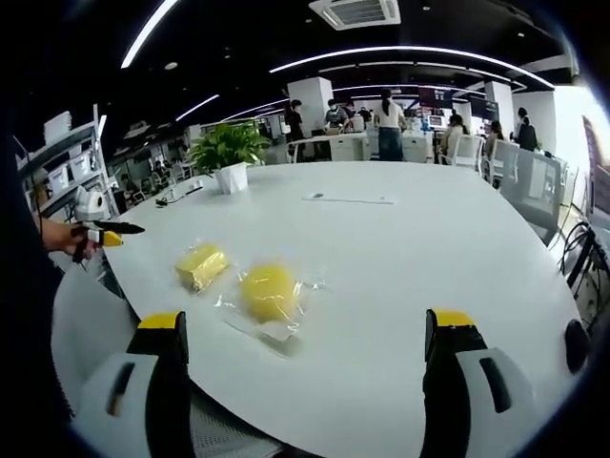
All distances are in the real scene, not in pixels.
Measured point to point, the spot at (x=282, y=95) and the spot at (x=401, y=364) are 6.041 m apart.
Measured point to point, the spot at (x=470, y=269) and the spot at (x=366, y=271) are 0.195 m apart.
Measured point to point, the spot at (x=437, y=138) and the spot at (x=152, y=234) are 3.402 m apart.
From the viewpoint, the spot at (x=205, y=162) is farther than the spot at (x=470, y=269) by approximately 0.531 m.
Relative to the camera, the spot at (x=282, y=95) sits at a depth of 4.774 m.
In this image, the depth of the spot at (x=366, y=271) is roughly 0.316 m.
